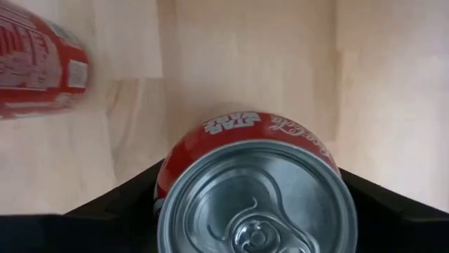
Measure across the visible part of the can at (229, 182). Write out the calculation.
True size ≈ 5.9 cm
Edge pixels: (157, 182), (343, 182)
Size in the image = 343 - 157 = 186 px
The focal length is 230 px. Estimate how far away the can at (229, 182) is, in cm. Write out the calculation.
Distance = focal length * true size / size in the image = 230 * 5.9 / 186 = 7.3 cm
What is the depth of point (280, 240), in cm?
6.9
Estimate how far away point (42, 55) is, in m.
0.116
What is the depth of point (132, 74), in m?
0.171
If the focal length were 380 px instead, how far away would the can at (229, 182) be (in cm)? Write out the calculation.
Distance = focal length * true size / size in the image = 380 * 5.9 / 186 = 12.1 cm
